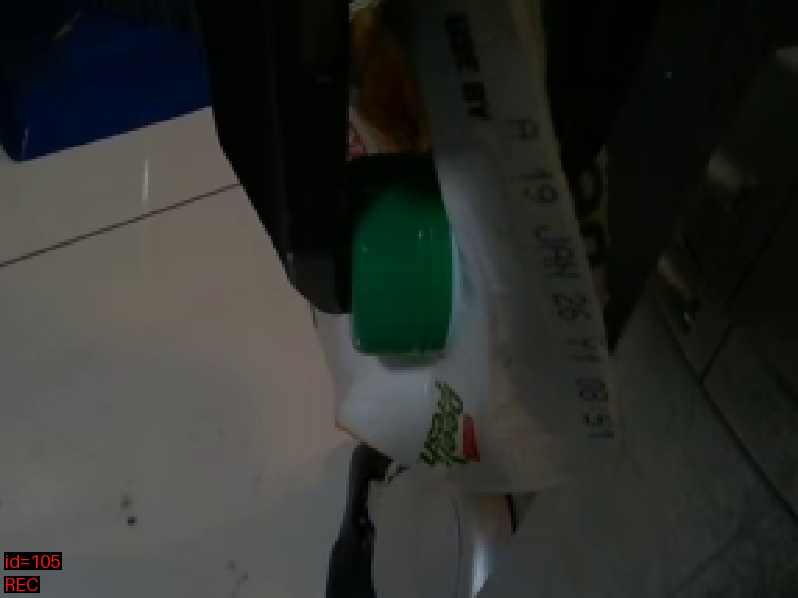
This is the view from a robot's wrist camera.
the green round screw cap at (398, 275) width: 1.2 centimeters
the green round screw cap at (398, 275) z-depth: 8.1 centimeters
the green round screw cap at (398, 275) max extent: 2.0 centimeters
